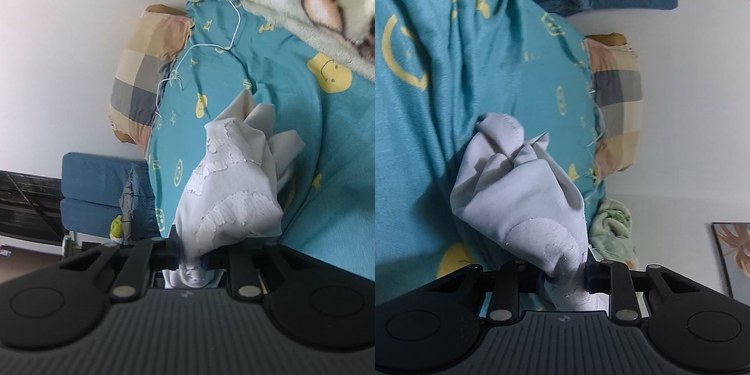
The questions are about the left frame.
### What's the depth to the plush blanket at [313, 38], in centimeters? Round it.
16 centimeters.

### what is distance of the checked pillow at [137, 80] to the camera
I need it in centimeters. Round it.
95 centimeters.

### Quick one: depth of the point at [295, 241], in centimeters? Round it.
20 centimeters.

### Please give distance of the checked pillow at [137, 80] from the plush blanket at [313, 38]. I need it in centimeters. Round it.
95 centimeters.

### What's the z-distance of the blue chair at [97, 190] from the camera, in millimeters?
1489 millimeters.

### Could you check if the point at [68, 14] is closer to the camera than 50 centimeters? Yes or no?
No.

